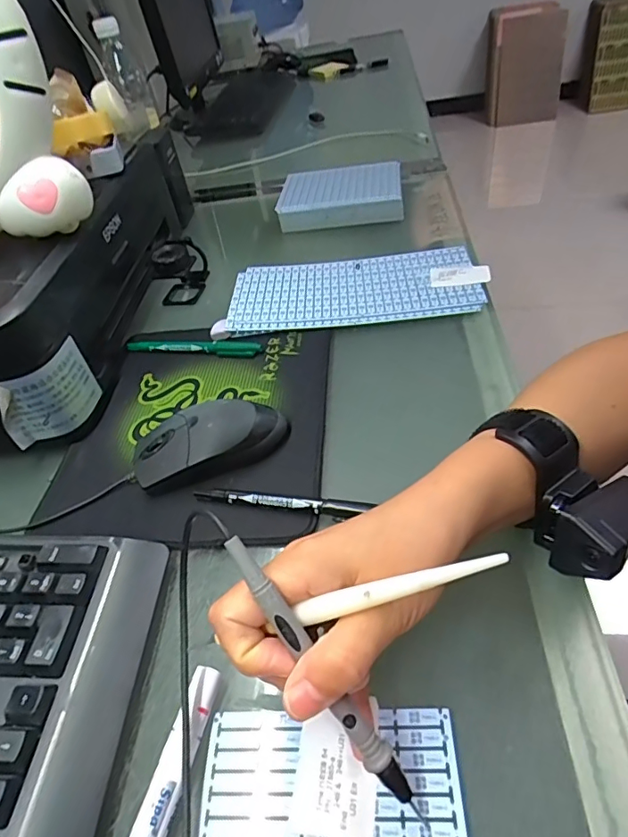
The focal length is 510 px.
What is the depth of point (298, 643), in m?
0.21
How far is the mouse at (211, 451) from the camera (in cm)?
37.5
